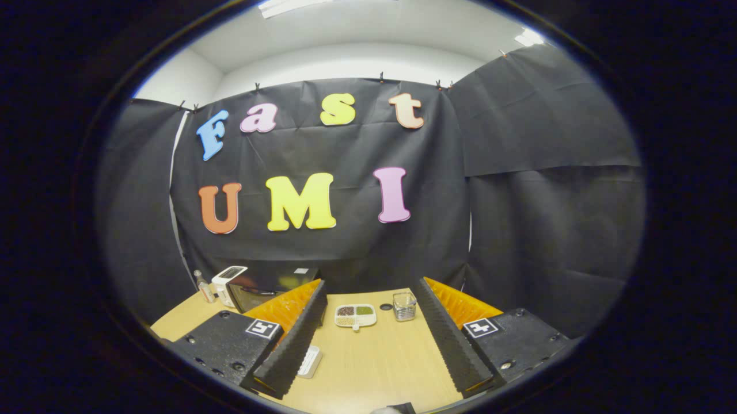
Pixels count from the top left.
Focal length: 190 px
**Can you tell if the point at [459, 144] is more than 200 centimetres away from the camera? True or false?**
False

